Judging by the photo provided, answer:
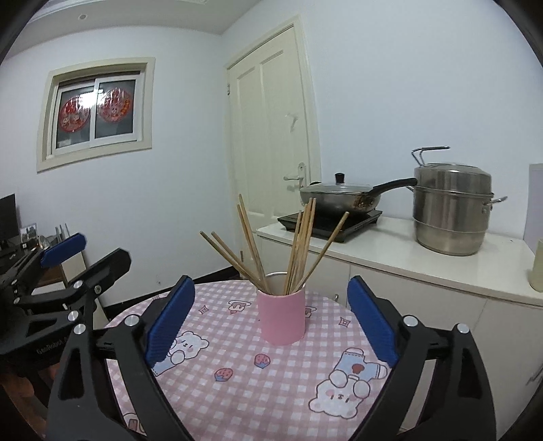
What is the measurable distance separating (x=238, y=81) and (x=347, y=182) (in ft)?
4.19

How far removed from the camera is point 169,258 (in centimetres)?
159.1

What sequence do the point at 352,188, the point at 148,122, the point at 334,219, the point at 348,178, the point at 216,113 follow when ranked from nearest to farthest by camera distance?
the point at 334,219 → the point at 352,188 → the point at 348,178 → the point at 148,122 → the point at 216,113

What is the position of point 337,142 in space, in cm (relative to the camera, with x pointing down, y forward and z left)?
(-40.2, 98.1, -34.1)

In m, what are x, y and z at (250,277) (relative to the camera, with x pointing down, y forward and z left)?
(0.084, 0.305, 0.030)

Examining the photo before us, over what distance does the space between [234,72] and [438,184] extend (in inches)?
69.82

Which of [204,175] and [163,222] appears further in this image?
[204,175]

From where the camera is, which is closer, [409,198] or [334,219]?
[334,219]

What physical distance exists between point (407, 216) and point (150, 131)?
177.9cm

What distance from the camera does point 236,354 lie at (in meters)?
0.30

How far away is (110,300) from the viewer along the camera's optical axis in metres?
1.26

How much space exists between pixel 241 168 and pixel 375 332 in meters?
1.68

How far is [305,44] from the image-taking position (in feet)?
3.01

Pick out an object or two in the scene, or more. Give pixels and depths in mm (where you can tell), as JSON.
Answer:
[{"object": "steel pot", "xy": [451, 210]}, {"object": "cup", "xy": [281, 317], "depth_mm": 303}, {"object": "pan", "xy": [339, 198], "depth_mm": 639}, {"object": "counter", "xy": [441, 261], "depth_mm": 389}]

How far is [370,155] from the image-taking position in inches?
33.97

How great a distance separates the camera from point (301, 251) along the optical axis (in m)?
0.35

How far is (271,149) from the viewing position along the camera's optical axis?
4.434ft

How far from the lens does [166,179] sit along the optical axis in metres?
1.49
